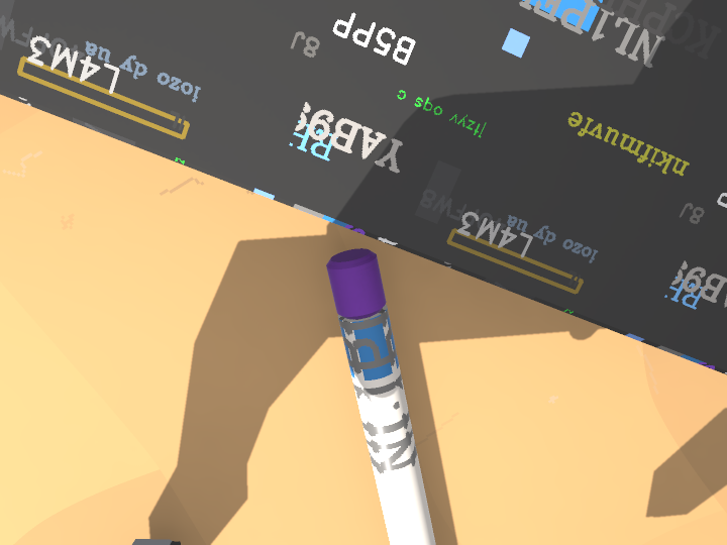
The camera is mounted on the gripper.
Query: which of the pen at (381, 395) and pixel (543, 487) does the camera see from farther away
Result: pixel (543, 487)
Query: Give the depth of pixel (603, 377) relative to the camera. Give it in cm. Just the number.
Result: 13.9
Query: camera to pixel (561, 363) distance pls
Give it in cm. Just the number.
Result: 13.7
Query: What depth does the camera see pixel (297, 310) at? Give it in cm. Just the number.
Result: 12.9
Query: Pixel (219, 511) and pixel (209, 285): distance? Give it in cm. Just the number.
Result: 5.0
